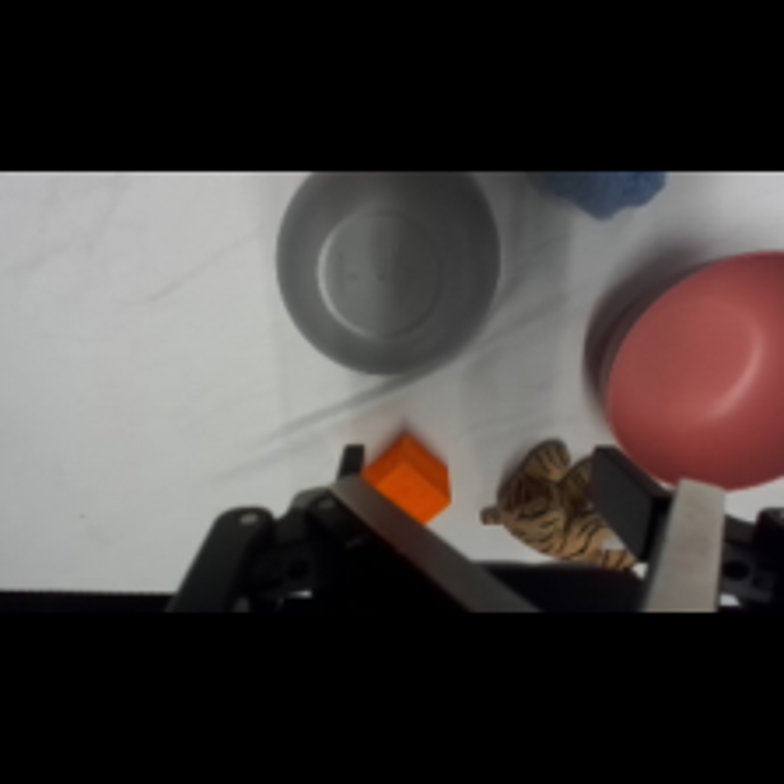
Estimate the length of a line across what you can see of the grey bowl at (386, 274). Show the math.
Real size ≈ 16.7 cm
Edge pixels: (281, 273), (498, 273)
Size in the image = 498 - 281 = 217 px
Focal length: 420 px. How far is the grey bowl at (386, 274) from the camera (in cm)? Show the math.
Depth = focal length * real size / size in the image = 420 * 16.7 / 217 = 32.3 cm
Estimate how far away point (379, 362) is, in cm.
35.4
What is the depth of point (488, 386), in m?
0.37
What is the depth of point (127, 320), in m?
0.36
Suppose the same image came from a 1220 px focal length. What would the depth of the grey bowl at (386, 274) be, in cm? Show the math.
Depth = focal length * real size / size in the image = 1220 * 16.7 / 217 = 93.9 cm
